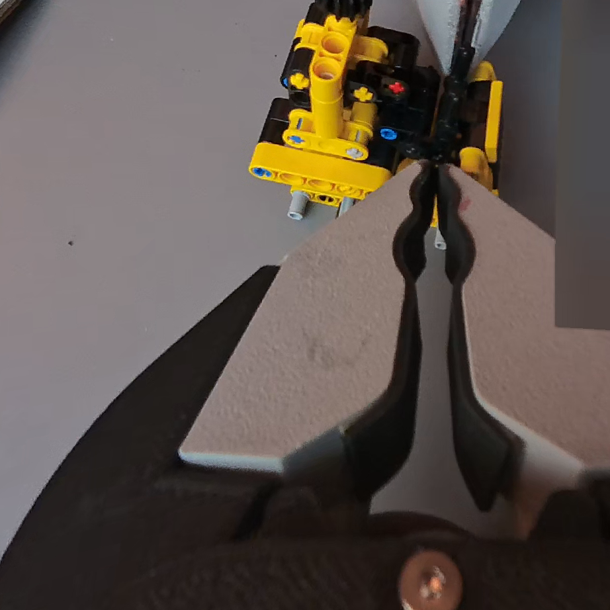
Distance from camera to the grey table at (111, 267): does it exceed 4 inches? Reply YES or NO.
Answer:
YES.
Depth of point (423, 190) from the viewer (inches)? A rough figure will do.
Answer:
It's about 5 inches away.
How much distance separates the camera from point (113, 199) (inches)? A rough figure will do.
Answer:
7 inches.
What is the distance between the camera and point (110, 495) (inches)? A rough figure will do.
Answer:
I'd say 3 inches.
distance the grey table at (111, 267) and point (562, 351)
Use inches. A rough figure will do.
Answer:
Around 6 inches.
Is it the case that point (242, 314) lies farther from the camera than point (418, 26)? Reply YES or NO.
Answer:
NO.
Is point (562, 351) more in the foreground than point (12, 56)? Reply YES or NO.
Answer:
YES.
